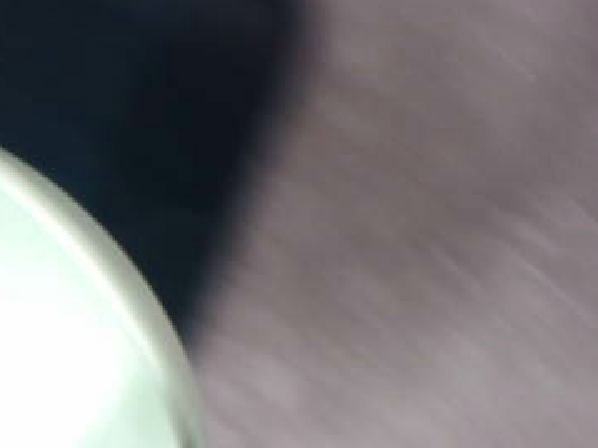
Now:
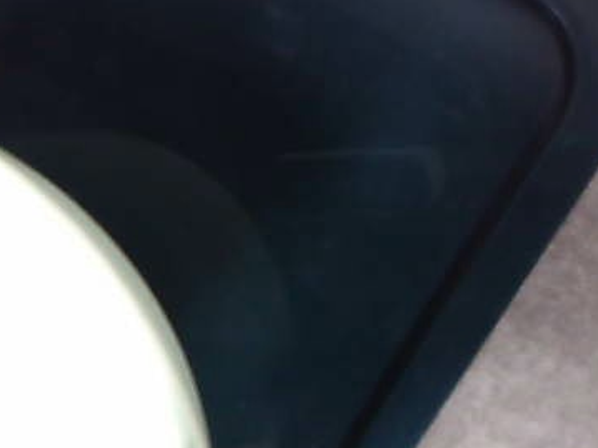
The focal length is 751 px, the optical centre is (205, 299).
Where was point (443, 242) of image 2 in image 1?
[240, 134]
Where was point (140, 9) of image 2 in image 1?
[63, 17]
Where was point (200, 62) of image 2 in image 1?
[98, 44]
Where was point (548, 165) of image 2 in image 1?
[289, 86]
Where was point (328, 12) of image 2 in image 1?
[167, 12]
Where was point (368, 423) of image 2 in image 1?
[208, 245]
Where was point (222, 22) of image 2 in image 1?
[109, 21]
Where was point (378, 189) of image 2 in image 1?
[202, 107]
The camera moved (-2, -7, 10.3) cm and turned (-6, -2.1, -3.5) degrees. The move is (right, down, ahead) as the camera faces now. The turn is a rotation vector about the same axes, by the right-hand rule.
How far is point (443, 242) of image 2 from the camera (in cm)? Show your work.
In image 1: (240, 134)
Lens distortion: small
With the camera's turn undone = (240, 134) rotated by (6, 2.1, 3.5) degrees = (282, 52)
Shift in y = 52 - 242 = -190 px
Pixels from centre = 52 - 299 = -247 px
Depth = (focal length × move down - pixels from centre × move ahead) / shift = (751 × (-7) - (-247) × 10.3) / (-190) = (-5257 - (-2544.1)) / (-190) = -2712.9 / (-190) = 14.3 cm
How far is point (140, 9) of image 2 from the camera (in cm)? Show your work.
In image 1: (63, 17)
Lens distortion: small
With the camera's turn undone = (63, 17) rotated by (6, 2.1, 3.5) degrees = (106, -83)
Shift in y = -83 - 9 = -92 px
Pixels from centre = -83 - 299 = -382 px
Depth = (focal length × move down - pixels from centre × move ahead) / shift = (751 × (-7) - (-382) × 10.3) / (-92) = (-5257 - (-3934.6)) / (-92) = -1322.4 / (-92) = 14.4 cm
